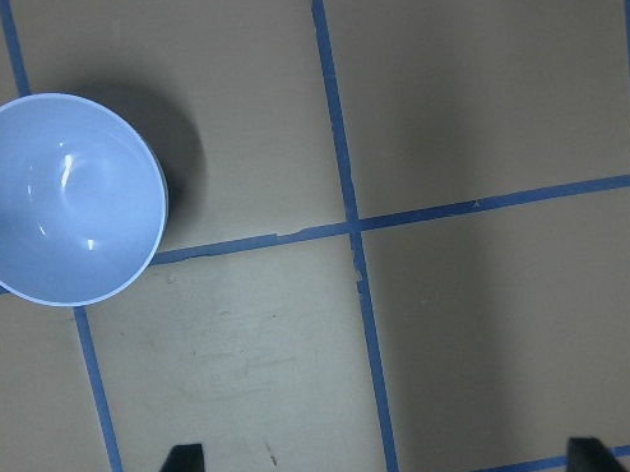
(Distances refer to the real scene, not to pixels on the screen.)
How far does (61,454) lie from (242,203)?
0.279 m

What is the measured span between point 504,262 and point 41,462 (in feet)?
1.448

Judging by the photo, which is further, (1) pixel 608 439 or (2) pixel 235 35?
(1) pixel 608 439

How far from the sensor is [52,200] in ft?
1.585

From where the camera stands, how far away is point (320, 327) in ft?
1.670

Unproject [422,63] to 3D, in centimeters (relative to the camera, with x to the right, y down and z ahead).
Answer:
(8.4, -13.5, 46.2)

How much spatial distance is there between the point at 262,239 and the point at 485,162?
0.631 ft

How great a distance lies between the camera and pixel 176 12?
18.16 inches

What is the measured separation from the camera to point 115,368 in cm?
52.1

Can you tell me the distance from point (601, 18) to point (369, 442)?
39.7 centimetres

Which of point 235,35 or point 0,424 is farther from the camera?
point 0,424

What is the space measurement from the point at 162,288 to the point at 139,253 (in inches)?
2.03

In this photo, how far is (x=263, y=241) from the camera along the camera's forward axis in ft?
1.629

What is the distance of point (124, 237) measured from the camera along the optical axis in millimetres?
487

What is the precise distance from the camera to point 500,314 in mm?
505

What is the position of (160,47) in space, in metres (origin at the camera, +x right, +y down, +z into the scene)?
(-0.120, -0.146, 0.468)

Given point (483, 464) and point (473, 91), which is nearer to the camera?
point (473, 91)

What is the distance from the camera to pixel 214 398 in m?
0.523

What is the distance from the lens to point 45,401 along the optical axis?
0.528 meters

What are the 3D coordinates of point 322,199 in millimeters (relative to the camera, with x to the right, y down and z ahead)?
(6, -30, 489)

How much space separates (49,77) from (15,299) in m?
0.186
